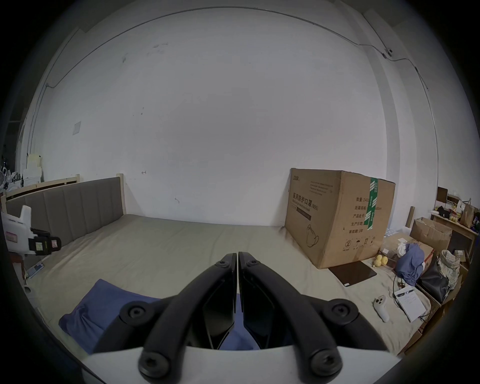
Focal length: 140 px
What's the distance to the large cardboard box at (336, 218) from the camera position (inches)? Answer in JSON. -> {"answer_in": 21}
